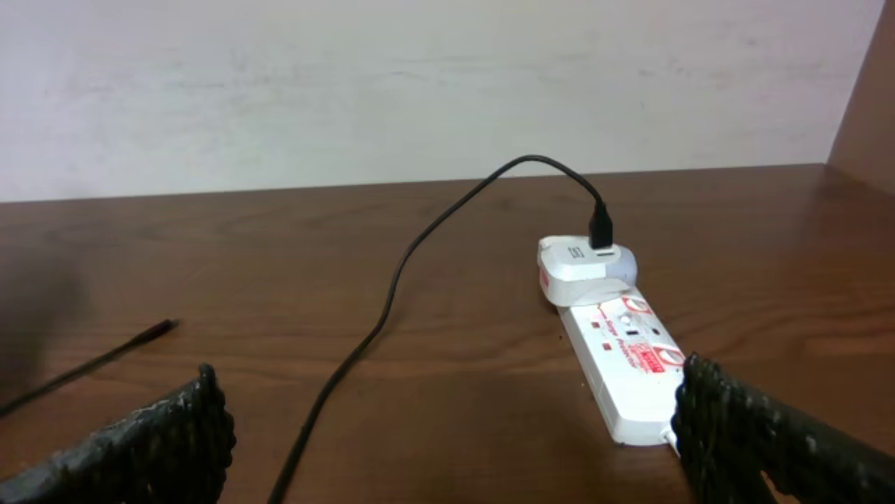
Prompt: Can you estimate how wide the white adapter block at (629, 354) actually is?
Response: 65 mm.

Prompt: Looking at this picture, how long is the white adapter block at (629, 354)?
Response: 104 mm.

